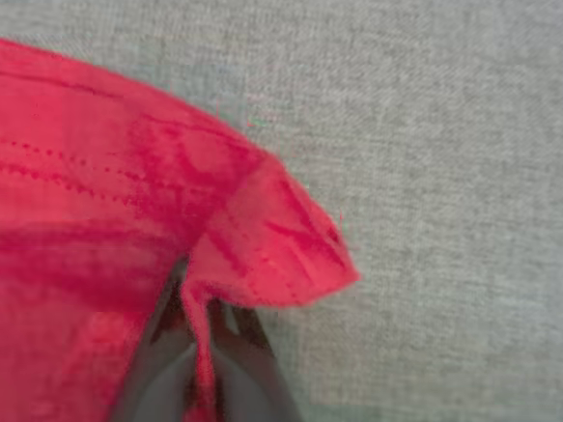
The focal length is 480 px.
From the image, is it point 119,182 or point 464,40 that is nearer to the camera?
point 119,182

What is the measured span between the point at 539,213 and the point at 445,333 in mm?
34

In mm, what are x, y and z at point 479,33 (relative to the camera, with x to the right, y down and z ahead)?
(44, -40, 118)

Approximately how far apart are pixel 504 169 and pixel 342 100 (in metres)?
0.039

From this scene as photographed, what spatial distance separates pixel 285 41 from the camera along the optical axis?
0.357 feet

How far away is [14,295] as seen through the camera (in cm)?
8.8

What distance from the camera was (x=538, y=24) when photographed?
0.121m

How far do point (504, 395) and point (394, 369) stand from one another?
0.081 ft

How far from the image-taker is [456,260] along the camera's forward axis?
0.368 feet

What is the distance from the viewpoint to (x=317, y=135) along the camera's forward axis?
109 mm

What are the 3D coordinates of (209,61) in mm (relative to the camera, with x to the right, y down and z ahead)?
(-16, -33, 105)

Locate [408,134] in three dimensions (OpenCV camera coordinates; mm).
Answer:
(27, -17, 113)

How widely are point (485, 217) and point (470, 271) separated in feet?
0.041

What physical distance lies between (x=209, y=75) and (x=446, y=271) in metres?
0.067

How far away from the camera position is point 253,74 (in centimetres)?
10.7

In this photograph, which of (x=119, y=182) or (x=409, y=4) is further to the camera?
(x=409, y=4)

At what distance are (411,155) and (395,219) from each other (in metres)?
0.015

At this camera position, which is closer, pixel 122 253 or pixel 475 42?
pixel 122 253

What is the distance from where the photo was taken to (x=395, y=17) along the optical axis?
11.5 centimetres

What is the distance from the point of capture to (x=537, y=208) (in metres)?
0.116

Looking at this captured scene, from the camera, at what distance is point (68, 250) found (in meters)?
0.089
